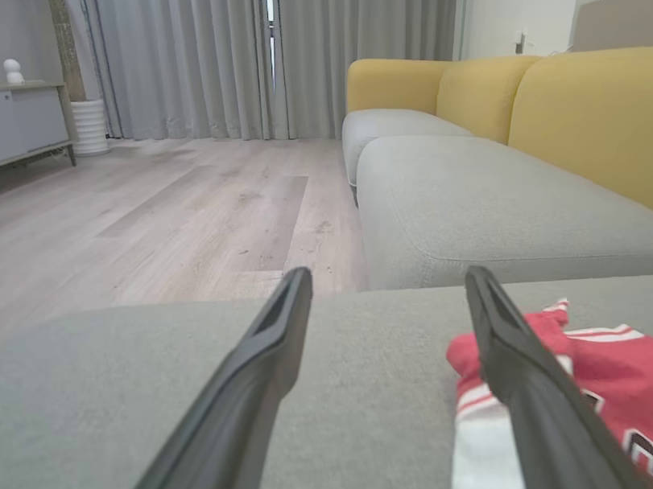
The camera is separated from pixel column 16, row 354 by 0.354 m.
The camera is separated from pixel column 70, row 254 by 1.429 m.
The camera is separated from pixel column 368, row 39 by 3.237 m.
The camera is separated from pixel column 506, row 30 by 2.171 m.
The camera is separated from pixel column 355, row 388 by 0.274 m.
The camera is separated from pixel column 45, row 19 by 2.722 m.
